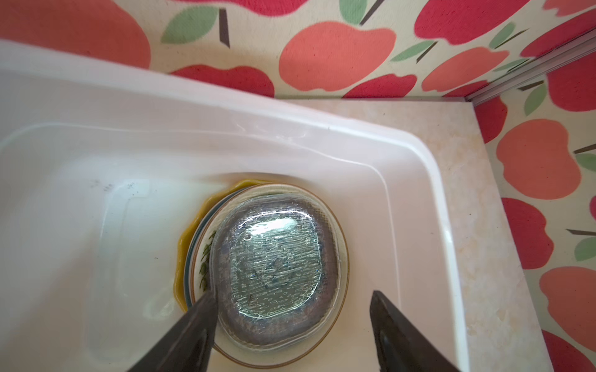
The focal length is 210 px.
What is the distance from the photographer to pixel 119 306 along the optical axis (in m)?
0.225

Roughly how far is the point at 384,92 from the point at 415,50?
0.112m

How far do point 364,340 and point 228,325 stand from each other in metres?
0.149

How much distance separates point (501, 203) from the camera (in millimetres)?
539

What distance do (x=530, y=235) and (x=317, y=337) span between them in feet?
2.234

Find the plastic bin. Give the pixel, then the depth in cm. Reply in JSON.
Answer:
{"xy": [161, 135], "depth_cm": 15.3}

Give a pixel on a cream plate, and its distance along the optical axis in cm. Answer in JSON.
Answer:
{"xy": [340, 239], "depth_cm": 26.2}

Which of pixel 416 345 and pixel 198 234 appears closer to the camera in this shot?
pixel 416 345

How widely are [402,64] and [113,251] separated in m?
0.500

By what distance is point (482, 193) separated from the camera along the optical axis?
0.516m

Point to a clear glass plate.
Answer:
(274, 254)

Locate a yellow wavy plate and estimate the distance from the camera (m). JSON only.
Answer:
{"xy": [182, 251], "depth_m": 0.232}

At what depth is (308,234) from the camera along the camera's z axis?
0.862ft

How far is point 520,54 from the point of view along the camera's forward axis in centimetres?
45.1

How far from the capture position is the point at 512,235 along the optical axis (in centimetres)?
58.2

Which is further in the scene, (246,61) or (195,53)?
(246,61)

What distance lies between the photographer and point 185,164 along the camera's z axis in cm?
21.1

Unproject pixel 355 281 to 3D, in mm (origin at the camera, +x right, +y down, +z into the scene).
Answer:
(77, 115, 258)

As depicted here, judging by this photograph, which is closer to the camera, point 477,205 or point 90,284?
point 90,284

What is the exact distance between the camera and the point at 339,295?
248mm

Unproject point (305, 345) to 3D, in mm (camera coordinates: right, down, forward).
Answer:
(14, 165, 224)
